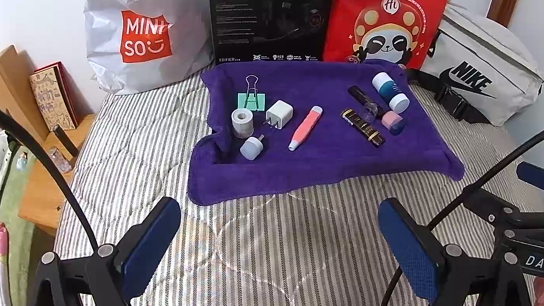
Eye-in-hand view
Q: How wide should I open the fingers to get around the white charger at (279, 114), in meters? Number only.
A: 0.040
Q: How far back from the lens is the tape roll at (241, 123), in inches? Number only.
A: 12.1
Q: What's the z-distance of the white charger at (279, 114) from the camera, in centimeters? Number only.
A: 32.8
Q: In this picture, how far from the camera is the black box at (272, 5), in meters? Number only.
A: 0.360
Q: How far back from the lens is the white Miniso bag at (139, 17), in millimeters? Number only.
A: 275
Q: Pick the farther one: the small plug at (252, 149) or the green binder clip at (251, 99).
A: green binder clip
